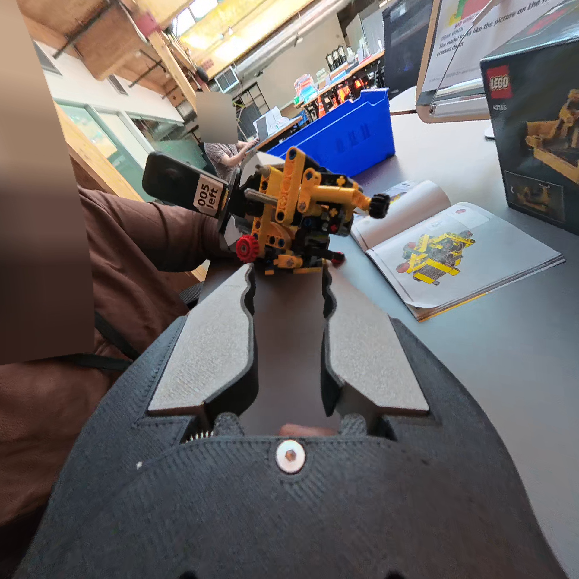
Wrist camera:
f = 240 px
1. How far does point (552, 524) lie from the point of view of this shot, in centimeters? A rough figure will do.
9 centimeters from the camera.
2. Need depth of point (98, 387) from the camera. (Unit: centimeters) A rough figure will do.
Looks like 29 centimeters.
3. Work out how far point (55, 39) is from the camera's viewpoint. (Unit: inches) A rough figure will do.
About 133 inches from the camera.
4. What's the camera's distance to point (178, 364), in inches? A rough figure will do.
Looks like 3 inches.
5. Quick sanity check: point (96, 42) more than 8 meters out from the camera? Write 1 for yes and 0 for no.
0
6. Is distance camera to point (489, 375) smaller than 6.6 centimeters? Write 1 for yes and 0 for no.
0
